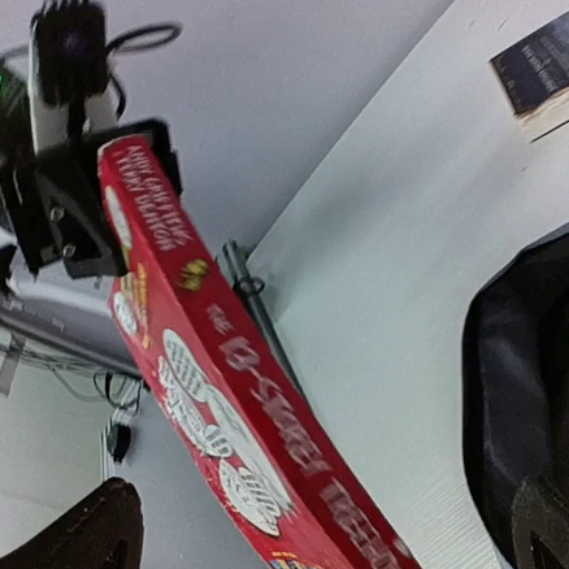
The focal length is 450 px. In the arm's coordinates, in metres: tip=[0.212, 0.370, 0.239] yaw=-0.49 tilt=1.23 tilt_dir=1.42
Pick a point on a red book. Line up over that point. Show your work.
Red book: pixel (204, 369)
Going straight down, the gripper lands at: (379, 507)
Error right in the picture ≈ -0.032 m
Error up in the picture ≈ 0.037 m
Picture right, in the arm's axes = (cos(yaw), sin(yaw)) = (cos(-0.49), sin(-0.49)) = (0.882, -0.471)
Picture up, in the arm's axes = (-sin(yaw), cos(yaw)) = (0.471, 0.882)
Move = error right × picture right + error up × picture up = -0.032 × (0.882, -0.471) + 0.037 × (0.471, 0.882) = (-0.011, 0.048) m
New position = tip + move = (0.212, 0.370) + (-0.011, 0.048) = (0.201, 0.418) m
Length of the move = √((-0.011)² + 0.048²) = 0.049 m
Lined up already (within 0.02 m)? 0.049 ≥ 0.02, so no
